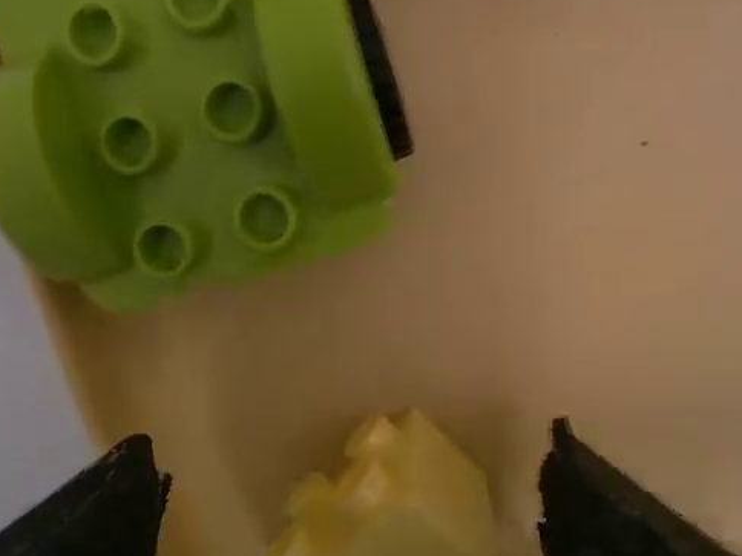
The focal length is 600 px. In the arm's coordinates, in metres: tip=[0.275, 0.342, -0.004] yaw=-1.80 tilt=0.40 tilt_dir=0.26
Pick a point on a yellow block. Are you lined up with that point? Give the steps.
Yellow block: at (405, 530)
Where the gripper would land: (355, 447)
Gap right in the picture ≈ 0.010 m
Gap up in the picture ≈ -0.007 m
Picture right, in the arm's axes = (cos(yaw), sin(yaw)) = (cos(-1.80), sin(-1.80)) = (-0.227, -0.974)
Picture up, in the arm's axes = (-sin(yaw), cos(yaw)) = (0.974, -0.227)
Move = gap right * picture right + gap up * picture up = 0.010 * (-0.227, -0.974) + (-0.007) * (0.974, -0.227) = (-0.009, -0.008) m
Target = tip + move = (0.275, 0.342) + (-0.009, -0.008) = (0.266, 0.334) m
Length of the move = sqrt((-0.009)^2 + (-0.008)^2) = 0.012 m
Lined up (within 0.02 m)? 0.012 < 0.02, so yes
